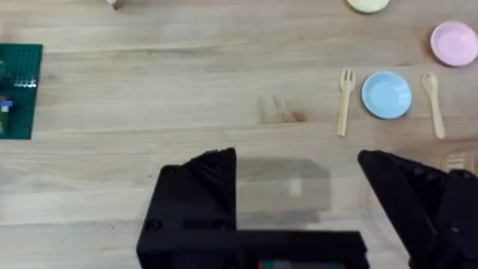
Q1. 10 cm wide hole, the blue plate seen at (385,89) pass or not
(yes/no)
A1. yes

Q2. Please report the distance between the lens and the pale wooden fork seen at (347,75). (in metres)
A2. 0.450

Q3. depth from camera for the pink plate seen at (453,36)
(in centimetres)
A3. 45.7

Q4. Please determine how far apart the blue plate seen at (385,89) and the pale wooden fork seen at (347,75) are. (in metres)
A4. 0.064

